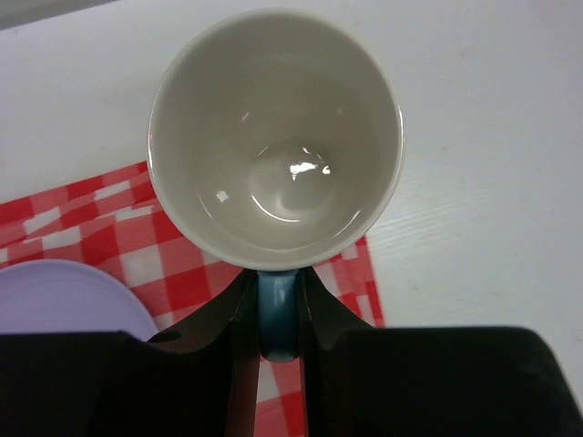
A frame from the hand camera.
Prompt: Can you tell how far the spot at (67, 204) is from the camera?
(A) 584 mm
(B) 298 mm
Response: (B)

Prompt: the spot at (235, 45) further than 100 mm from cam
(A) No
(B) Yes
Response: (B)

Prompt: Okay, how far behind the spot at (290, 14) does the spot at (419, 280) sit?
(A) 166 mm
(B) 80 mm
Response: (A)

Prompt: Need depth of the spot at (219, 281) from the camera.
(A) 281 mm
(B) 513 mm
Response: (A)

